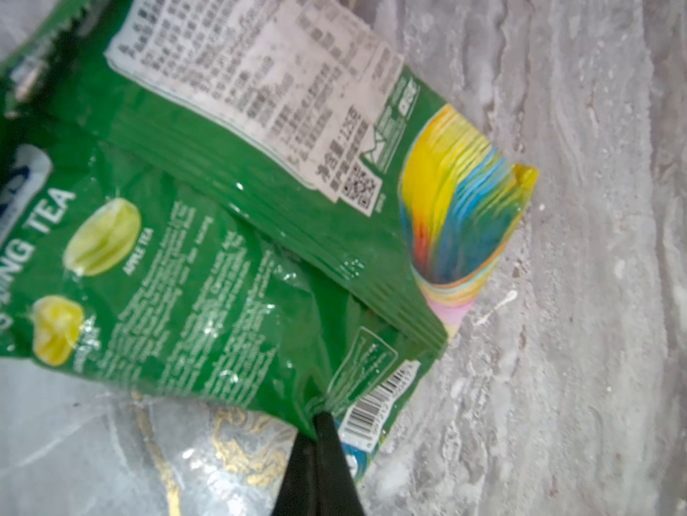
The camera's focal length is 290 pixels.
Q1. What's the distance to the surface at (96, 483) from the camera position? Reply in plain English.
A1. About 8.4 centimeters.

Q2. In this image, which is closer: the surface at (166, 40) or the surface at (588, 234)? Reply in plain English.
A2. The nearer one is the surface at (166, 40).

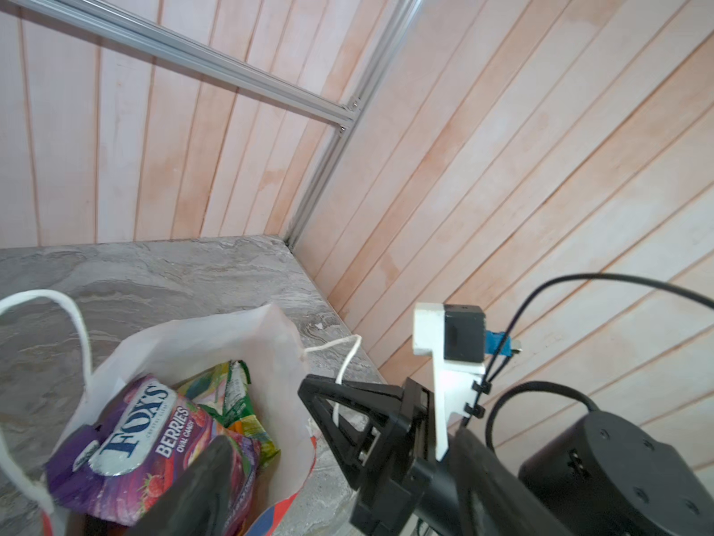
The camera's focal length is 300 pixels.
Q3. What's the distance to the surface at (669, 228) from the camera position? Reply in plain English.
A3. About 48.0 centimeters.

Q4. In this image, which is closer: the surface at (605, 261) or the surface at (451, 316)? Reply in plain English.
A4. The nearer one is the surface at (451, 316).

